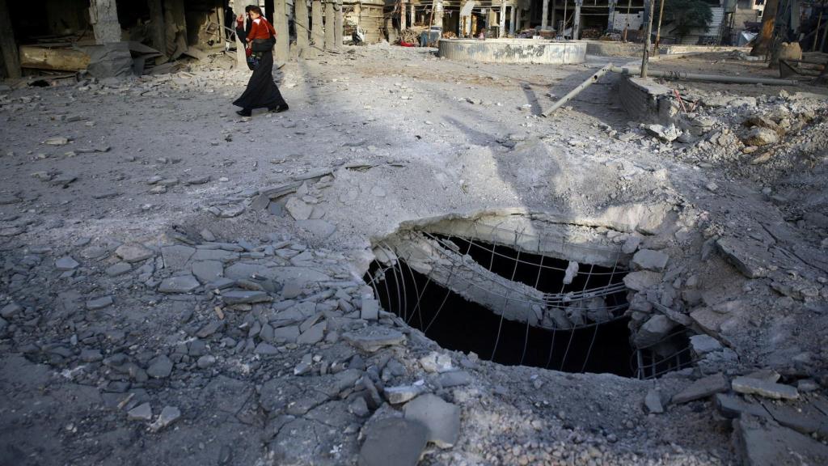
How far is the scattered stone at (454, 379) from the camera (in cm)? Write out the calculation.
Edge pixels: (436, 380), (471, 377)
Physical span ~ 19.1 cm
Span in the image = sqrt((471 - 436)**2 + (380 - 377)**2) = 35 px
Focal length ~ 520 px
Depth = focal length * physical span / span in the image = 520 * 19.1 / 35 = 283.8 cm
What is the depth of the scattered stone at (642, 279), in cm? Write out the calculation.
Edge pixels: (623, 279), (661, 275)
Physical span ~ 37.0 cm
Span in the image = sqrt((661 - 623)**2 + (279 - 275)**2) = 38 px
Depth = focal length * physical span / span in the image = 520 * 37.0 / 38 = 506.3 cm
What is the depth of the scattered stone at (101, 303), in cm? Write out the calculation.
Edge pixels: (86, 306), (113, 299)
Physical span ~ 16.8 cm
Span in the image = sqrt((113 - 86)**2 + (306 - 299)**2) = 28 px
Depth = focal length * physical span / span in the image = 520 * 16.8 / 28 = 312.0 cm
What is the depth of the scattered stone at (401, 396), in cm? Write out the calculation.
Edge pixels: (384, 394), (422, 391)
Physical span ~ 18.9 cm
Span in the image = sqrt((422 - 384)**2 + (394 - 391)**2) = 38 px
Depth = focal length * physical span / span in the image = 520 * 18.9 / 38 = 258.6 cm
